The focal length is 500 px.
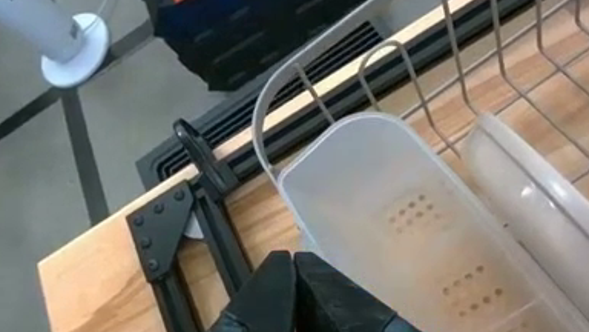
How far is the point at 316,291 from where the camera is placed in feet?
0.276

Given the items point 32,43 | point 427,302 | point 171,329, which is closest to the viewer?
point 427,302

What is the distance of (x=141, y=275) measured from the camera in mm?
391

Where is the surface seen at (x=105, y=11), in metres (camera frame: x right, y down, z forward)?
(-0.681, -0.553, 1.743)

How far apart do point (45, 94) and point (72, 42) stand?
22.7cm

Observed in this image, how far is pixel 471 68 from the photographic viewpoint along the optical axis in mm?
362

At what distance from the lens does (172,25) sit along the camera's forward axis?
115.0cm

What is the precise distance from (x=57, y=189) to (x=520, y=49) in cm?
151.0

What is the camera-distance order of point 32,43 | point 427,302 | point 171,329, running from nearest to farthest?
point 427,302 < point 171,329 < point 32,43

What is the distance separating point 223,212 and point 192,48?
36.93 inches

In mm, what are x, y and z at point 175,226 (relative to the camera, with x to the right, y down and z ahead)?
(-91, 46, 372)

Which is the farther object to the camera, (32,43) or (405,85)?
(32,43)

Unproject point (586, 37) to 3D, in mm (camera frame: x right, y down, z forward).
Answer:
(192, -84, 350)

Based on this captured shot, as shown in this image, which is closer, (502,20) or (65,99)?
(502,20)

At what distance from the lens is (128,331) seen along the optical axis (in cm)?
38.0

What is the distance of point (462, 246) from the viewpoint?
0.312 metres

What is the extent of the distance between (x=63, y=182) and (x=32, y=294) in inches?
14.21

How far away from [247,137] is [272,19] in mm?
925

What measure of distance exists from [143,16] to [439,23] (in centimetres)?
150.0

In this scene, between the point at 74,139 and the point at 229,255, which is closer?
the point at 229,255

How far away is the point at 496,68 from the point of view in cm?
36.3

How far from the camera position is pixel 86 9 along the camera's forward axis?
1784mm

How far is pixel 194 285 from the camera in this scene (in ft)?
1.222
